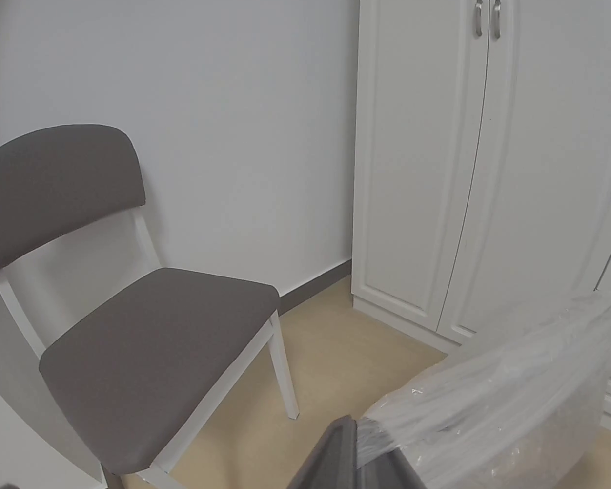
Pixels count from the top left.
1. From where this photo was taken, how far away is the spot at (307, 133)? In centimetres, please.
95.1
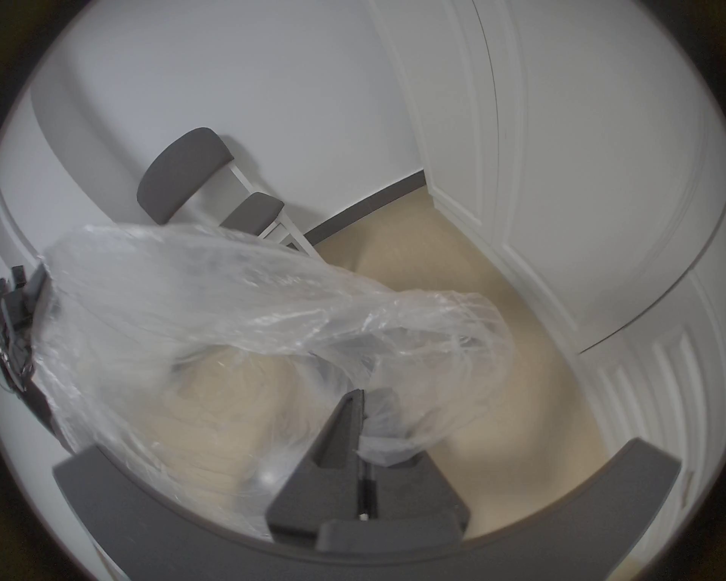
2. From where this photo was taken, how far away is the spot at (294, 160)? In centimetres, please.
71.4
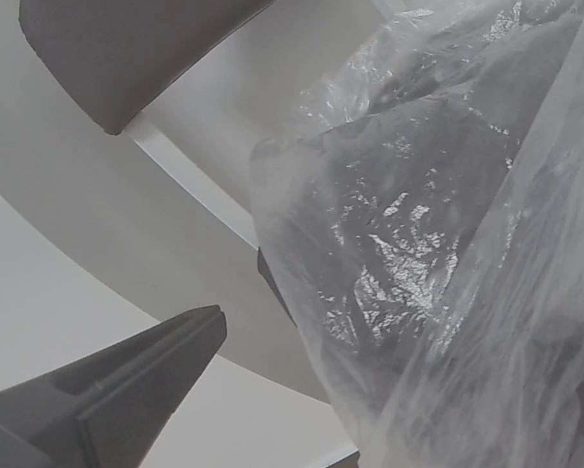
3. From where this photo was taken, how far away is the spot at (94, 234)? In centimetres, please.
31.1
